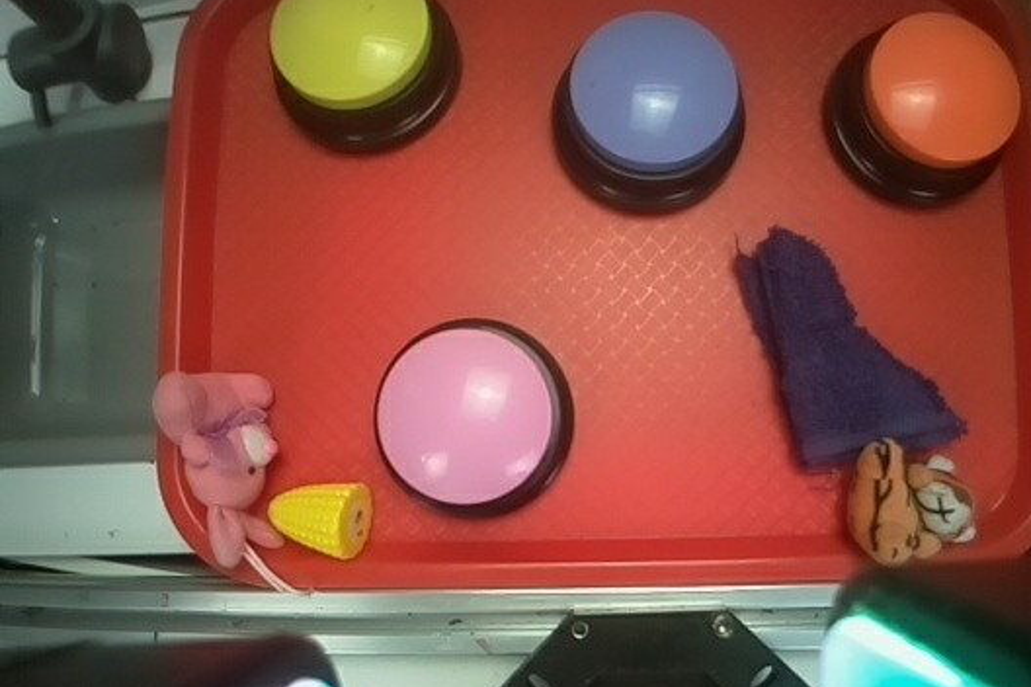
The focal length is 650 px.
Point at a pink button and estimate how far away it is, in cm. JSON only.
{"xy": [471, 412], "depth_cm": 26.2}
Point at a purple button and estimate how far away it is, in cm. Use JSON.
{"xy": [649, 96], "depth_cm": 26.6}
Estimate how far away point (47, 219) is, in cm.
30.2
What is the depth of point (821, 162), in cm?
30.3
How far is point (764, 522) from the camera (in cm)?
29.6
